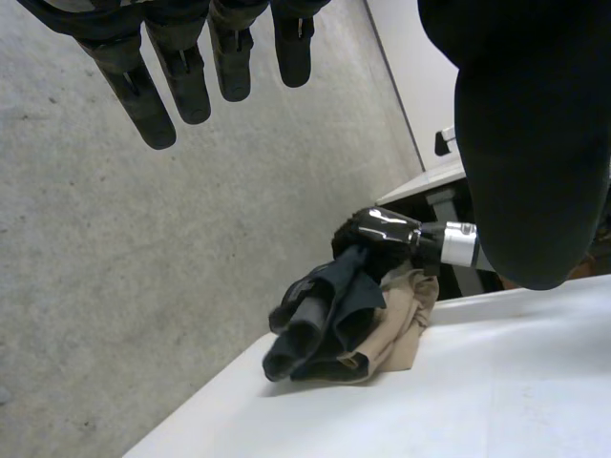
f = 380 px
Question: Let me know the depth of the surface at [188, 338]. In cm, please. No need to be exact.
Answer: Looking through the camera, the surface at [188, 338] is about 75 cm away.

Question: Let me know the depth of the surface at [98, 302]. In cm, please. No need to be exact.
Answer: Looking through the camera, the surface at [98, 302] is about 62 cm away.

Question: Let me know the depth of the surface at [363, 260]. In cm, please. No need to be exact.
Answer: Looking through the camera, the surface at [363, 260] is about 56 cm away.

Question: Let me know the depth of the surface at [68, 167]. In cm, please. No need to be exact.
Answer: Looking through the camera, the surface at [68, 167] is about 64 cm away.

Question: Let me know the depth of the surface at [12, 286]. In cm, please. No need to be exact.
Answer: Looking through the camera, the surface at [12, 286] is about 53 cm away.

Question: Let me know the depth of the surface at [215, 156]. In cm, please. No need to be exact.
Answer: Looking through the camera, the surface at [215, 156] is about 95 cm away.

